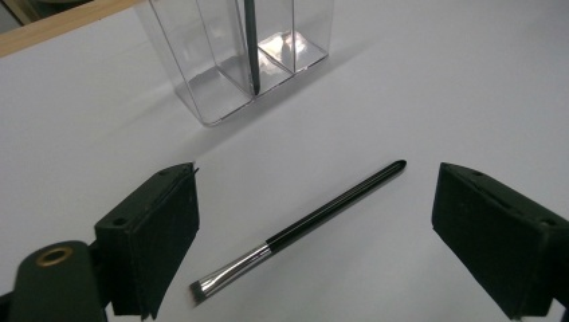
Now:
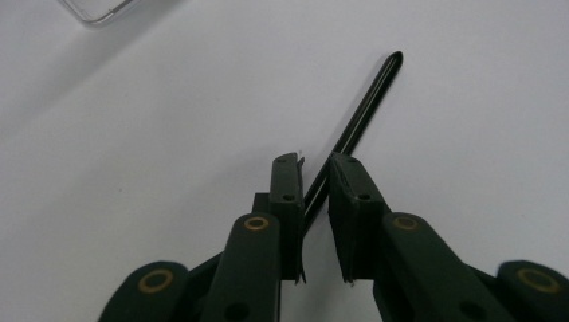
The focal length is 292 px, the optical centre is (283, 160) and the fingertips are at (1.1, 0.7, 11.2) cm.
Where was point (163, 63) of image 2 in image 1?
[248, 150]
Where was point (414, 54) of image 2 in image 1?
[416, 162]
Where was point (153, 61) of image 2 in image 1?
[242, 148]
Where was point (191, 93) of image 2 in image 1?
[263, 170]
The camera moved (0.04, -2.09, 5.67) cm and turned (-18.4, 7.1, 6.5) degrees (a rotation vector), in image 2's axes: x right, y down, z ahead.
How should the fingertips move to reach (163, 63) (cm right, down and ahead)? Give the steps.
In image 1: (248, 150)
Lens distortion: small
Corrected for the turn = (248, 150) rotated by (18.4, -7.1, -6.5) degrees = (200, 57)
Disparity in x = 200 − 163 = 37 px
Pixels from centre = 200 − 283 = -83 px
Depth = (focal length × move right − pixels from centre × move ahead) / disparity = (292 × 0.04 − (-83) × 5.67) / 37 = (11.68 − (-470.61)) / 37 = 482.29 / 37 = 13.0 cm
Right of the camera = (x − centre x) × depth / focal length = (163 − 283) × 13.0 / 292 = -5.3 cm
Down from the camera = (y − centre y) × depth / focal length = (63 − 160) × 13.0 / 292 = -4.3 cm
Offset = (right, down, depth) − fingertips = (-5.3, -4.3, 13.0) − (1.1, 0.7, 11.2) = (-6.4, -5.0, 1.8) cm
Between the fingers? no
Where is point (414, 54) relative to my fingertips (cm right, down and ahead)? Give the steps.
In image 1: (416, 162)
Lens distortion: small
Corrected for the turn = (416, 162) rotated by (18.4, -7.1, -6.5) degrees = (375, 54)
Disparity in x = 375 − 414 = -39 px
Pixels from centre = 375 − 283 = 92 px
Depth = (focal length × move right − pixels from centre × move ahead) / disparity = (292 × 0.04 − 92 × 5.67) / (-39) = (11.68 − 521.64) / (-39) = -509.96 / (-39) = 13.1 cm
Right of the camera = (x − centre x) × depth / focal length = (414 − 283) × 13.1 / 292 = 5.9 cm
Down from the camera = (y − centre y) × depth / focal length = (54 − 160) × 13.1 / 292 = -4.8 cm
Offset = (right, down, depth) − fingertips = (5.9, -4.8, 13.1) − (1.1, 0.7, 11.2) = (4.8, -5.5, 1.9) cm
Between the fingers? no
